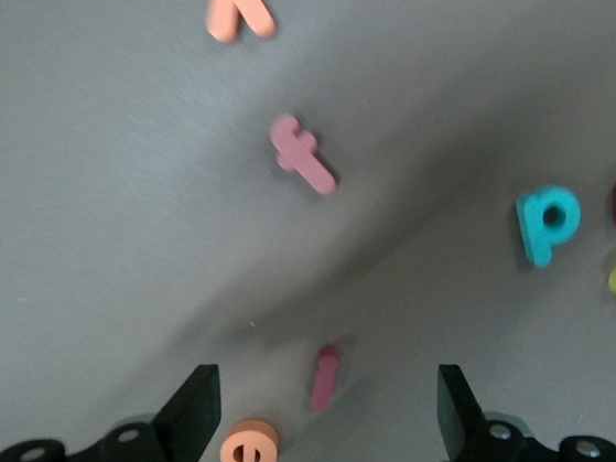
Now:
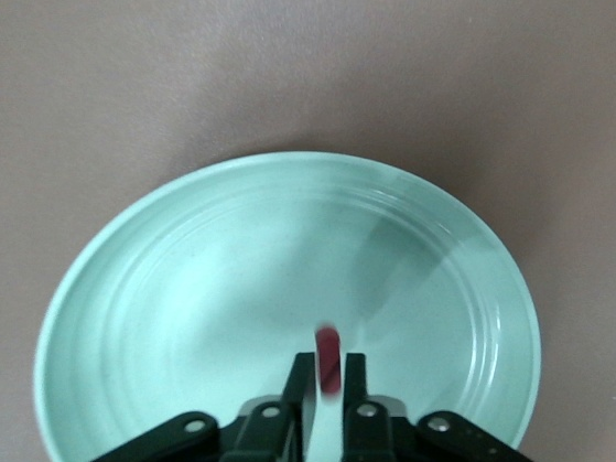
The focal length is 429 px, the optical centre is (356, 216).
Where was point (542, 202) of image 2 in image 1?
out of view
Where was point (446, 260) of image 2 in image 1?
out of view
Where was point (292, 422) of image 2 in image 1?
on the gripper
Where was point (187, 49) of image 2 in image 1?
out of view
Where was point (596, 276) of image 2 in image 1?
out of view
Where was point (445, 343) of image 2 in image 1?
out of view
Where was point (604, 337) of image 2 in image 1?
out of view
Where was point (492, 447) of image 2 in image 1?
on the gripper
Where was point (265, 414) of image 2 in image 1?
on the gripper
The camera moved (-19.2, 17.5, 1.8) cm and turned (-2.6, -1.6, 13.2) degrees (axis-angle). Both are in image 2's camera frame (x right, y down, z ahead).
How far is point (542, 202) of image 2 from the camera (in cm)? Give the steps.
In image 1: out of view, so can't triangulate
Depth ≈ 18.9 cm
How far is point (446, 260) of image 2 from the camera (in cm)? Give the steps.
In image 1: out of view, so can't triangulate
Depth ≈ 17.7 cm
